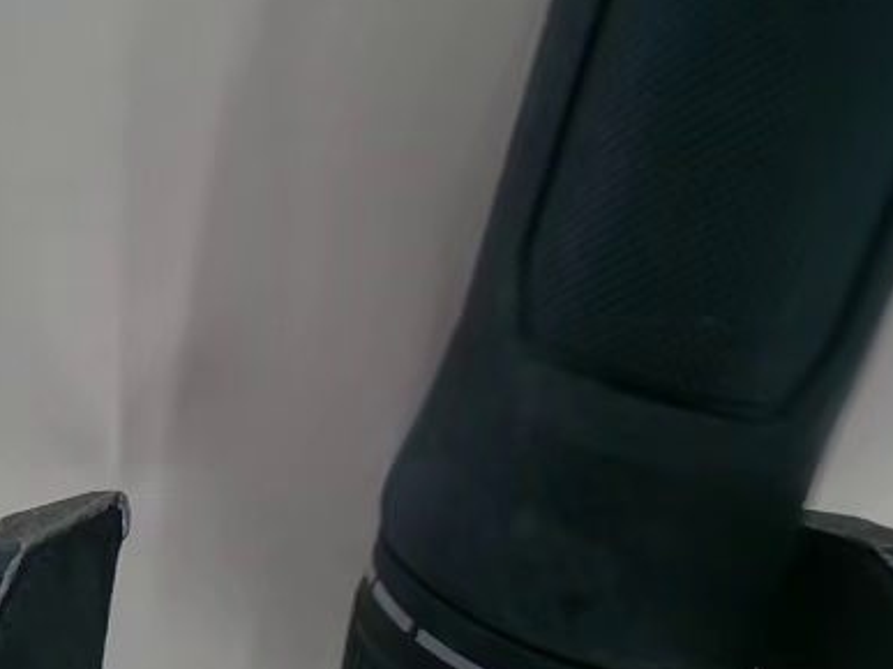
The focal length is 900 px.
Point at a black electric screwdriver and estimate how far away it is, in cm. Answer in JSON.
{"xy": [769, 44], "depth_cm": 6.3}
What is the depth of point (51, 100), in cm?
8.9
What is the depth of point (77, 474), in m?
0.11
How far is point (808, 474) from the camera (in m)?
0.07
